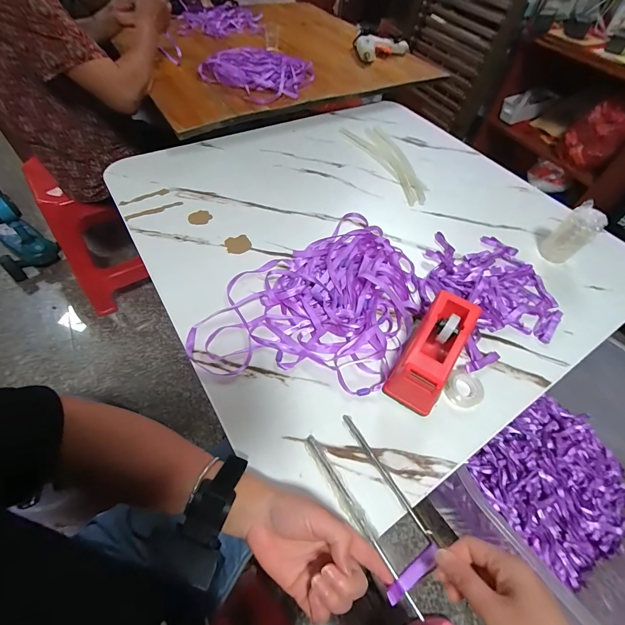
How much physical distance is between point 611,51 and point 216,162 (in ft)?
4.97

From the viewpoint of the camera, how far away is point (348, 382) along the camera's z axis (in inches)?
16.32

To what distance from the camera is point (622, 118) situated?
1175mm

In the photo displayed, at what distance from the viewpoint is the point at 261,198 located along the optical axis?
2.317ft

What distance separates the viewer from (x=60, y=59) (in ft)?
2.23

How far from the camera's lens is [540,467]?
2.110ft

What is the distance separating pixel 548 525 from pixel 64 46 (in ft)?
4.42

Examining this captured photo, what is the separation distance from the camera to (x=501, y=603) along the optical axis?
23.0 centimetres

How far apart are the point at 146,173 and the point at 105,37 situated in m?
0.72

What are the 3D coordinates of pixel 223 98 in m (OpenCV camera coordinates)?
(-0.222, -0.534, 0.796)

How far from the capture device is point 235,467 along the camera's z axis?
321 mm

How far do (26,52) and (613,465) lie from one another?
1.56 meters

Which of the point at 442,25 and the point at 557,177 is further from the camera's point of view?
the point at 442,25

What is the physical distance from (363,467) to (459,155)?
761 millimetres

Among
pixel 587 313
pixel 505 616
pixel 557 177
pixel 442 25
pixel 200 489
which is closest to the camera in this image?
pixel 505 616

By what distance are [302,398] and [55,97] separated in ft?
3.08

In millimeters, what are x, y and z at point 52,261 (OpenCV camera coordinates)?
(-1154, -228, 1416)

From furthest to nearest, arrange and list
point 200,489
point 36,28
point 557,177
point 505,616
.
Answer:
point 557,177
point 36,28
point 200,489
point 505,616

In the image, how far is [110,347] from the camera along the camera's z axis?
4.057ft

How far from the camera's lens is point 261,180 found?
0.69 m

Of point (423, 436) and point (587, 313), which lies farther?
point (587, 313)

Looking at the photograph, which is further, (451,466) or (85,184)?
(85,184)

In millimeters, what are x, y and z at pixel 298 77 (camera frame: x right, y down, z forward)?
(-40, -650, 883)
